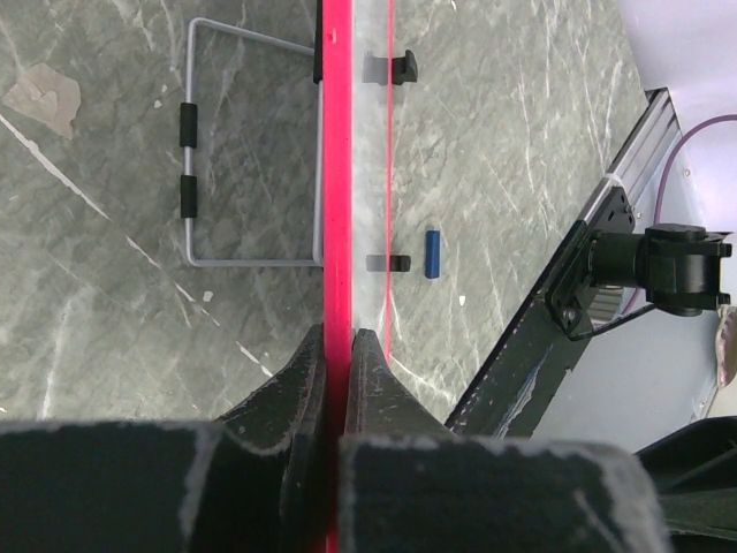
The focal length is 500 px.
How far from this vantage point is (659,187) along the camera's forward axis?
703mm

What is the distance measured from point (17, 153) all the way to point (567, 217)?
0.52 m

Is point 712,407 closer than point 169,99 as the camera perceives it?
No

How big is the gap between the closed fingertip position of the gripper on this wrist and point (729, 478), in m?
0.13

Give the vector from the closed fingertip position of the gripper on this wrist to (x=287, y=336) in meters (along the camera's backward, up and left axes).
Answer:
(-0.214, -0.026, 0.053)

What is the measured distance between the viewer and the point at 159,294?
307 mm

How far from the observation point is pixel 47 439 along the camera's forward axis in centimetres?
3.3

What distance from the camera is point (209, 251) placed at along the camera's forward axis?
12.73 inches

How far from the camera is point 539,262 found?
545 mm

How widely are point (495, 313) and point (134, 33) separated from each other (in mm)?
388

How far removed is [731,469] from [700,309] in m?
0.39

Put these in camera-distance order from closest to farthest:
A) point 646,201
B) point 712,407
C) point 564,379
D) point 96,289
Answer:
point 96,289, point 564,379, point 646,201, point 712,407

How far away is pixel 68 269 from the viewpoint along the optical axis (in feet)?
0.91

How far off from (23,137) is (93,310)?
99mm

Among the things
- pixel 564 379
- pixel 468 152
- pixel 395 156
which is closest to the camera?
pixel 395 156

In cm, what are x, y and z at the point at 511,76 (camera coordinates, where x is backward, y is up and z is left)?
(-49.2, 19.8, -14.2)

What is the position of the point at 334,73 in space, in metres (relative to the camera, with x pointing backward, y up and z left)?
(-0.107, 0.044, 0.007)

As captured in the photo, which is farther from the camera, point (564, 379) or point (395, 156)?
point (564, 379)

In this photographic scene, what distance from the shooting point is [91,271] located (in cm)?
28.3

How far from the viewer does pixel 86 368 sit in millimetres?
286

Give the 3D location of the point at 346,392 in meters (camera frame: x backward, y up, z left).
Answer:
(-0.093, -0.022, 0.004)

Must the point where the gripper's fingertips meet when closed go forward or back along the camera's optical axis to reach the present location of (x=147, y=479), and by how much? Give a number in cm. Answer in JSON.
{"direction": "back", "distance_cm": 11.8}

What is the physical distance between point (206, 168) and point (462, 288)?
260 millimetres

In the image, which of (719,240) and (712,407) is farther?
(712,407)

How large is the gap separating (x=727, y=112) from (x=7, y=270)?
2.703 feet

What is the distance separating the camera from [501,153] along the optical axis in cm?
49.2

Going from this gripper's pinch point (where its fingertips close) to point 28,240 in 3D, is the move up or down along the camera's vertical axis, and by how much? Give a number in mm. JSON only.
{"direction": "up", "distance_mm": 38}
